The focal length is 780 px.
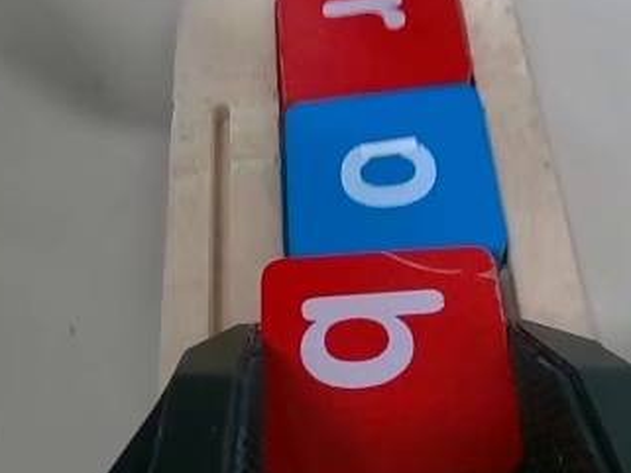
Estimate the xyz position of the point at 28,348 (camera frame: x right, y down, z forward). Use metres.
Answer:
(-0.045, 0.018, 0.121)

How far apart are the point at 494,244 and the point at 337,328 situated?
2.7cm

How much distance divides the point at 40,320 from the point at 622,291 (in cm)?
8.9

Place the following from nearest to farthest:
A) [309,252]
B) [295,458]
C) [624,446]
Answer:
[624,446], [295,458], [309,252]

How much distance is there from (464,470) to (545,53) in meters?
0.084

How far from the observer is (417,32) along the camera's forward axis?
0.428 ft

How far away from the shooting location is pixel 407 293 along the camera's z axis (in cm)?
9.6

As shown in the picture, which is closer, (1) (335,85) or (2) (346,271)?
(2) (346,271)

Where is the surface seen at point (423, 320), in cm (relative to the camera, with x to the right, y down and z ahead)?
(1.3, 1.0, 9.4)

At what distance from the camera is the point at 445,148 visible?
0.382 ft

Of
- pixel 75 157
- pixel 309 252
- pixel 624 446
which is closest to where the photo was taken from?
pixel 624 446

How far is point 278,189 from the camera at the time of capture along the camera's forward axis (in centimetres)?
12.5

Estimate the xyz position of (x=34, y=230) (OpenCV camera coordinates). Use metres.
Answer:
(-0.048, -0.001, 0.132)

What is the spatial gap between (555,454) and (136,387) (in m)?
0.064

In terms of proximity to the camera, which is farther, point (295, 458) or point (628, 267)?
point (628, 267)

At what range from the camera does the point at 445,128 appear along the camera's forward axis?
0.118 meters

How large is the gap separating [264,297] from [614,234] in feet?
0.183

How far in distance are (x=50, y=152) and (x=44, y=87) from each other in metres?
0.017

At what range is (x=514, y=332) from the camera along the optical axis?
9.4cm

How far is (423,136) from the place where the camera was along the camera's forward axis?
0.118 metres

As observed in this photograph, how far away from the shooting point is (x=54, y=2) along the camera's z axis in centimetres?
16.3

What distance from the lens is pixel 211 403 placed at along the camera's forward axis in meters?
0.076

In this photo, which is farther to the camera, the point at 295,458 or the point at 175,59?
the point at 175,59
